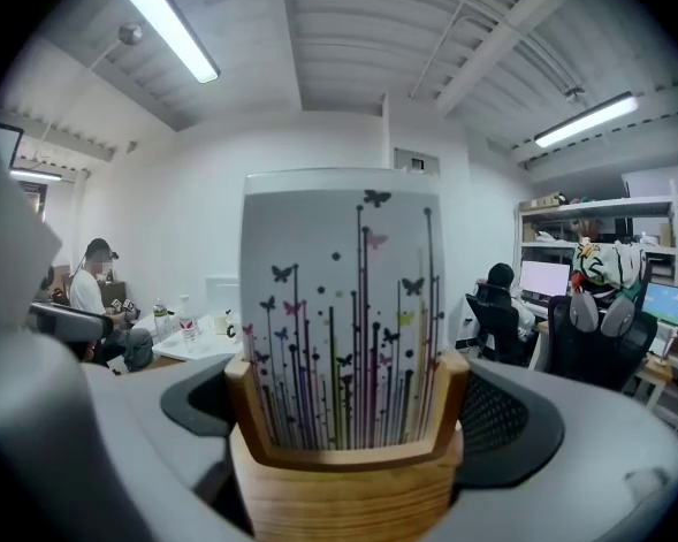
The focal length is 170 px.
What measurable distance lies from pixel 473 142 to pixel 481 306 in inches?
80.89

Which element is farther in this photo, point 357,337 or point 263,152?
point 263,152

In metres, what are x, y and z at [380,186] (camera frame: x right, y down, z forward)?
(0.020, -0.041, 0.078)

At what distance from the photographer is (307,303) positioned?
0.244 ft

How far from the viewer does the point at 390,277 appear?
0.249 ft

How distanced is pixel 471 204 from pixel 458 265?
26.74 inches

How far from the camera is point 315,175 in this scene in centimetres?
8.0

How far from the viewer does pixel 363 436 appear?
2.87 inches

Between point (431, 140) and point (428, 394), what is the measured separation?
6.922ft

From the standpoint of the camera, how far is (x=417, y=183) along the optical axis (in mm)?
79

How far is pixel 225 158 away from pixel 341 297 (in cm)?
218.9

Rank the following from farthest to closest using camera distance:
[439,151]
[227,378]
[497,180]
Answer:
1. [497,180]
2. [439,151]
3. [227,378]

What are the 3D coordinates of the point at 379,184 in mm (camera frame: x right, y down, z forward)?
(19, -42, 78)

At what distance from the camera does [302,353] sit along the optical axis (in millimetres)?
73

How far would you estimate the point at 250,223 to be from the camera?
0.078 meters

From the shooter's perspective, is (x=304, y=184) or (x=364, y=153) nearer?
(x=304, y=184)

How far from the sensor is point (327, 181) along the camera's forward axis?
80mm

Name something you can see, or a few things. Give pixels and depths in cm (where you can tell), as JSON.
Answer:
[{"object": "butterfly-printed card", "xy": [344, 307], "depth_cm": 7.4}, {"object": "wooden card holder", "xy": [345, 498]}]
